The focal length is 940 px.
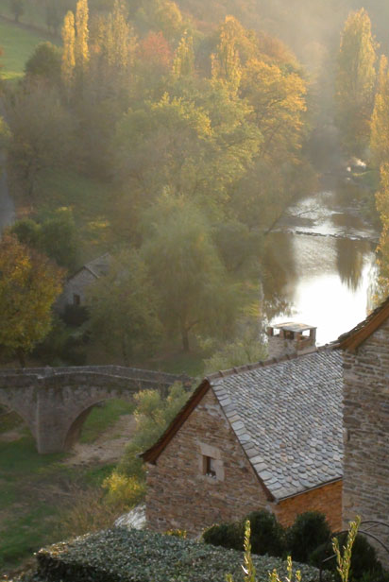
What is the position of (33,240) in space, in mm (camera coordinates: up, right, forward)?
(2493, -7947, 46954)

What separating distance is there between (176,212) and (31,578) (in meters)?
35.3

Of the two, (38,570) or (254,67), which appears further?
(254,67)

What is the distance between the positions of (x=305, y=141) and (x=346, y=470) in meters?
60.4

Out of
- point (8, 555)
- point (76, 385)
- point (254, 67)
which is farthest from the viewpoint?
point (254, 67)

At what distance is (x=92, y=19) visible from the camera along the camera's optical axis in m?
72.2

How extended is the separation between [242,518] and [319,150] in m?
58.5

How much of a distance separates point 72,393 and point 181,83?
24250 mm

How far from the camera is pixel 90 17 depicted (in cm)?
7520

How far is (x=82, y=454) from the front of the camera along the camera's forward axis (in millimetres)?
37493

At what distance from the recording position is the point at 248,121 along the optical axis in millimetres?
59755

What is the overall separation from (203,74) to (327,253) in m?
22.7

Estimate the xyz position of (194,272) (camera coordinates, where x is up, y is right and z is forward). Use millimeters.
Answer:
(846, 25, 43393)

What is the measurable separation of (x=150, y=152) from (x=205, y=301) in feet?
37.0

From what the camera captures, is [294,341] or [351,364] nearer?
[351,364]

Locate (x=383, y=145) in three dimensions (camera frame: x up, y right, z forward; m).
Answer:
(6.15, 7.97, 39.49)

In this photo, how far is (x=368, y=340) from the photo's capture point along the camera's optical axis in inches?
483

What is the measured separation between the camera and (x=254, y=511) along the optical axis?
14296 millimetres

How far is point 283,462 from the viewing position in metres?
15.8

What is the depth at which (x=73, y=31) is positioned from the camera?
210ft

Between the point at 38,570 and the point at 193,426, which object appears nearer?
the point at 38,570

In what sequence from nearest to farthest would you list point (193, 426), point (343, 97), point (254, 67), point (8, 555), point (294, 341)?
point (193, 426) < point (294, 341) < point (8, 555) < point (254, 67) < point (343, 97)

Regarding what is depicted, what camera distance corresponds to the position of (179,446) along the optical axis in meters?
16.9
